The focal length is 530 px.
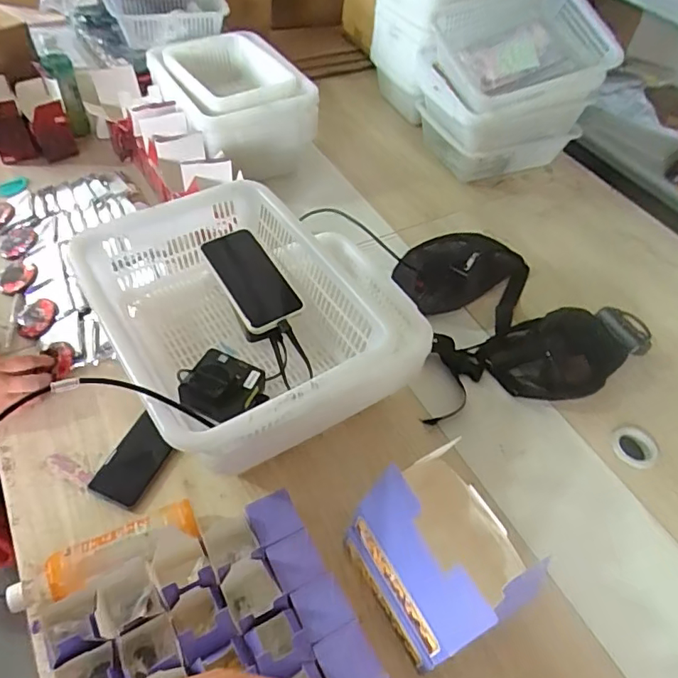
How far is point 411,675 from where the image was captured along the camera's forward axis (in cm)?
63.9

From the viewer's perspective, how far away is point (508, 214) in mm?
1275

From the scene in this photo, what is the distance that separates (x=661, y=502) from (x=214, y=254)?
29.96 inches

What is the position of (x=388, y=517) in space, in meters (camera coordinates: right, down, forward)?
(0.055, 0.198, 0.584)

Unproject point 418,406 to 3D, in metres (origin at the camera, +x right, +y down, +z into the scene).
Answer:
(0.126, 0.107, 0.840)

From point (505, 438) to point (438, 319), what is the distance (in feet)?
0.825

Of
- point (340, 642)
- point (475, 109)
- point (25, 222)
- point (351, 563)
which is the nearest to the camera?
point (340, 642)

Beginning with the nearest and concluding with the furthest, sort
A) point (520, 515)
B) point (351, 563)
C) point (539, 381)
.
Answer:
point (351, 563), point (520, 515), point (539, 381)

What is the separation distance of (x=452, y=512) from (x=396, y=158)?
3.442 feet

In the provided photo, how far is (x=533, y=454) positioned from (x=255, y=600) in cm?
46.8

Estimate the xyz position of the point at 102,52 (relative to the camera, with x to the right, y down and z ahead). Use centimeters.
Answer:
(-54.2, -65.6, 121.0)

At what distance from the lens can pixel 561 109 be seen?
119.7 centimetres

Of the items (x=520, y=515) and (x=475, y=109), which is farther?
(x=475, y=109)

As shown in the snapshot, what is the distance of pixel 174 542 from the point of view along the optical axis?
639 mm

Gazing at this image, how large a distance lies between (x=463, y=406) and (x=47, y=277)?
758mm

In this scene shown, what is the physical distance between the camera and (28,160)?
114.2cm

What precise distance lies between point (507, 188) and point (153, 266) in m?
0.946

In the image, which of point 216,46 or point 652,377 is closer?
point 652,377

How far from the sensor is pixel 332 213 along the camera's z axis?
0.941m

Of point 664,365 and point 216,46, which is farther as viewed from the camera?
point 216,46

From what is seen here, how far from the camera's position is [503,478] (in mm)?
796

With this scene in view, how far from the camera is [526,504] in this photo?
0.776 meters

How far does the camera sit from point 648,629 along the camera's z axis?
697mm
